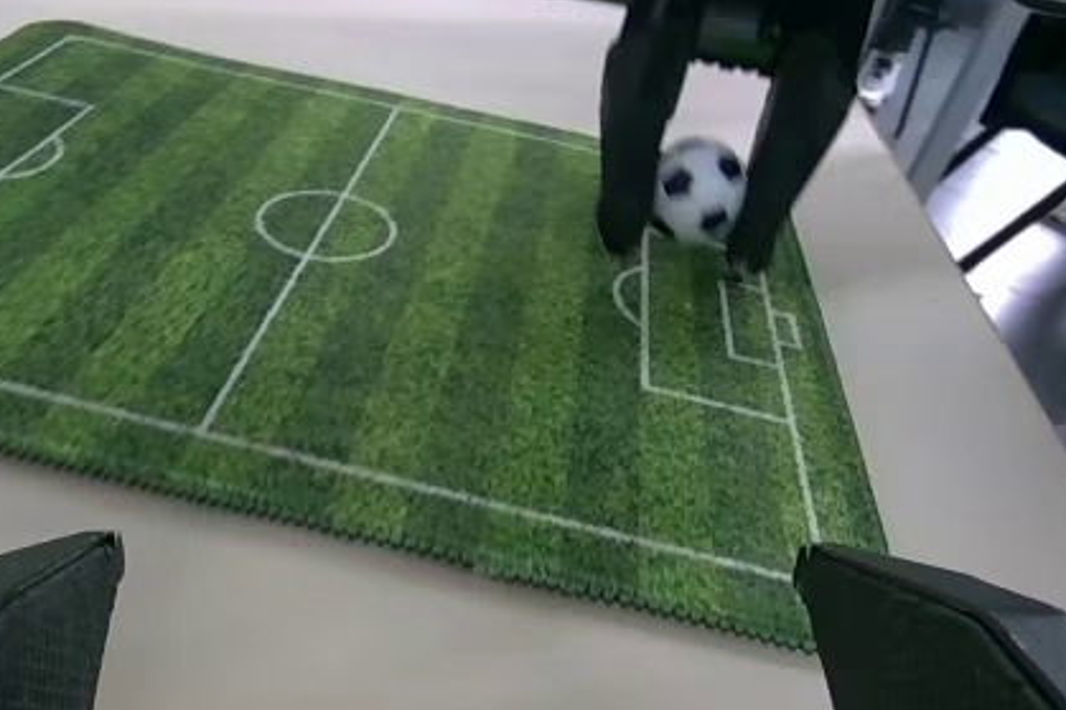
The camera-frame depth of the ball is 22.6 centimeters.
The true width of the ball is 1.9 centimeters.
